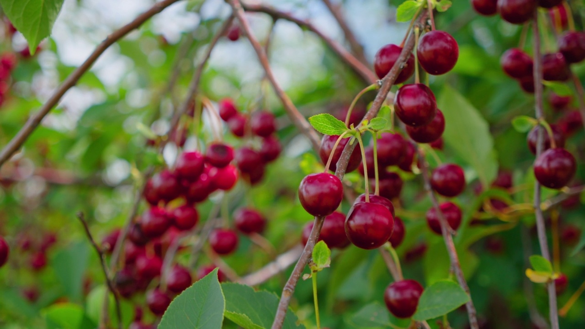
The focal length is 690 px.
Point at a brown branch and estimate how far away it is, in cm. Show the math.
Pixel: (105, 272)
Edges: (82, 212), (120, 328)
Span in pixels = sqrt((120 - 82)^2 + (328 - 212)^2) = 122 px
True span: about 6.1 cm
Distance from the camera = focal length * true span / span in pixels = 690 * 6.1 / 122 = 34.5 cm
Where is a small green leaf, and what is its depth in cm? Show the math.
Pixel: (440, 299)
Edges: (412, 315), (462, 289)
Span in pixels = sqrt((462 - 412)^2 + (315 - 289)^2) = 56 px
True span: about 2.4 cm
Distance from the camera = focal length * true span / span in pixels = 690 * 2.4 / 56 = 29.6 cm
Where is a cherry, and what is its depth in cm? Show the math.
Pixel: (369, 225)
Edges: (345, 227), (394, 223)
Span in pixels = sqrt((394 - 345)^2 + (227 - 223)^2) = 49 px
True span: about 1.8 cm
Distance from the camera = focal length * true span / span in pixels = 690 * 1.8 / 49 = 25.3 cm
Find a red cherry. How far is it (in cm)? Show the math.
Pixel: (403, 297)
Edges: (392, 313), (414, 280)
Span in pixels = sqrt((414 - 392)^2 + (313 - 280)^2) = 40 px
True span: about 1.8 cm
Distance from the camera = focal length * true span / span in pixels = 690 * 1.8 / 40 = 31.1 cm
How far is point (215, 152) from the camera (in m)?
0.421
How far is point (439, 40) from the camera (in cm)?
28.3
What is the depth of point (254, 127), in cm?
49.7
